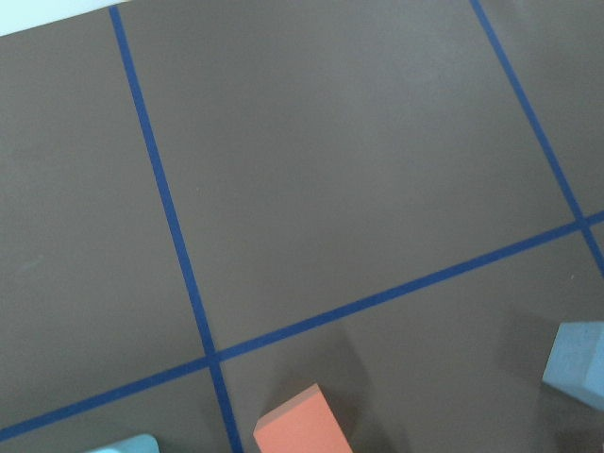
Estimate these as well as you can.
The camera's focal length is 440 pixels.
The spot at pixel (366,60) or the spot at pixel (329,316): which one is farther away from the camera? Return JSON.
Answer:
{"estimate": "spot at pixel (366,60)"}
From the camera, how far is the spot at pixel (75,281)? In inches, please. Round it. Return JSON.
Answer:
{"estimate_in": 17}
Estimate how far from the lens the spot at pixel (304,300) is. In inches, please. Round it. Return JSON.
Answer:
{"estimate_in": 17}
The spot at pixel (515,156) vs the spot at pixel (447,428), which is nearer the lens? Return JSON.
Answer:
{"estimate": "spot at pixel (447,428)"}
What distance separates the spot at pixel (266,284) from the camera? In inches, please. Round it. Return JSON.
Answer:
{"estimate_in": 17}
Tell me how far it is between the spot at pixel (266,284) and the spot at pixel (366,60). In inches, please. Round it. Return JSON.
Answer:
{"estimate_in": 11}
